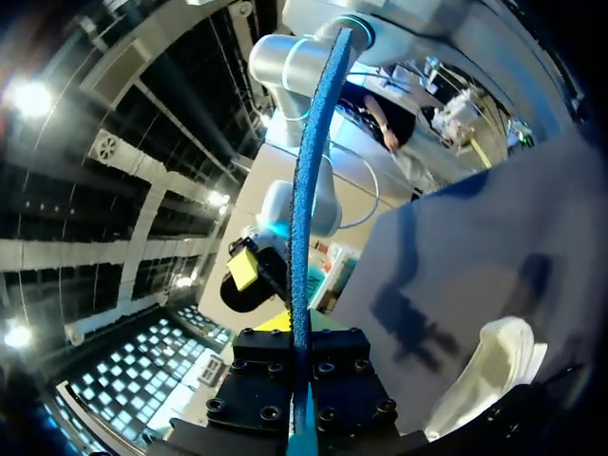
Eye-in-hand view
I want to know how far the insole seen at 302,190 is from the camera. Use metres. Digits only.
0.07
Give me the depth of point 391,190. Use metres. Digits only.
2.17
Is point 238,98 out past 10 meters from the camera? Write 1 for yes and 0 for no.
0
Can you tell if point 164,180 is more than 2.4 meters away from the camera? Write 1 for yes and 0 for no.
1
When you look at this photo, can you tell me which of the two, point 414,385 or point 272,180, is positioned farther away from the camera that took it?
point 272,180
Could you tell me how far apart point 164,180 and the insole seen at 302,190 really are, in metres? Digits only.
6.47
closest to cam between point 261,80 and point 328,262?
point 261,80
